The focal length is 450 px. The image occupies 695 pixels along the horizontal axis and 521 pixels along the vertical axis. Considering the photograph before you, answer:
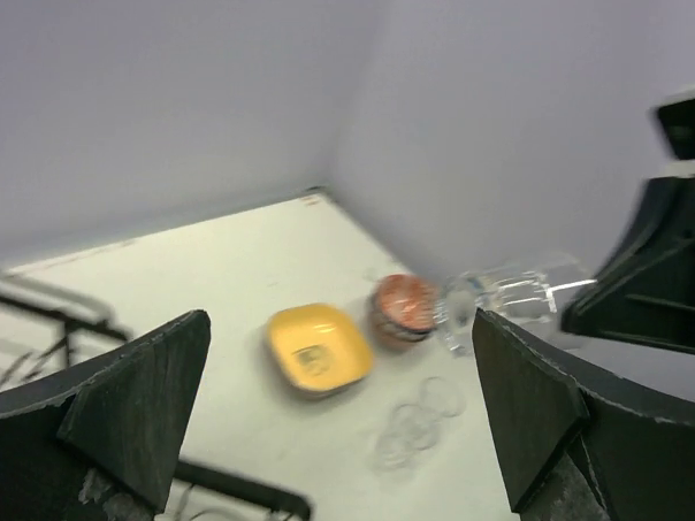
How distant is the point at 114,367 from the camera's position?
9.9cm

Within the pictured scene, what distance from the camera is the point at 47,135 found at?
57.1 cm

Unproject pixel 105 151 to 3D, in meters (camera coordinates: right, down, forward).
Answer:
(-0.341, -0.154, 0.640)

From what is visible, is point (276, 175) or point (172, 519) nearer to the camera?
point (172, 519)

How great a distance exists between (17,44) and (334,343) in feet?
1.737

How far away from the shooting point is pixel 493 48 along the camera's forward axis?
758 mm

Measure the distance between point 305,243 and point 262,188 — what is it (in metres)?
0.159

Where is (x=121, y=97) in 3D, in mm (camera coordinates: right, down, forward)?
(-301, -217, 606)

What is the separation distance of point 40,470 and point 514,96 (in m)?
0.821

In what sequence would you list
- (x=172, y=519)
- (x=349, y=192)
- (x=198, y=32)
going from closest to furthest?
(x=172, y=519)
(x=198, y=32)
(x=349, y=192)

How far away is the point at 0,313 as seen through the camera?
22.26 inches

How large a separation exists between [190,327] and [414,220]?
2.790ft

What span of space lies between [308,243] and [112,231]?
341mm

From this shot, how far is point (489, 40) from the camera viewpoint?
2.484ft

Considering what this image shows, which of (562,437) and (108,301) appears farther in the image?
(108,301)

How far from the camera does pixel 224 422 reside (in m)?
0.557

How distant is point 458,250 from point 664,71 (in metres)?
0.439

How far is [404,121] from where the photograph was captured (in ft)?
2.986

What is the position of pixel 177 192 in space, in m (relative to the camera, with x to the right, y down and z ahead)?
(-0.292, -0.117, 0.782)

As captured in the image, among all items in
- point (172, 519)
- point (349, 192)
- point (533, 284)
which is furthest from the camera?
point (349, 192)

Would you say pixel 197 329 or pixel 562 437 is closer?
pixel 562 437

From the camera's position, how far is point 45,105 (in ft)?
1.800

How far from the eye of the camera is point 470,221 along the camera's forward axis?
87.2cm
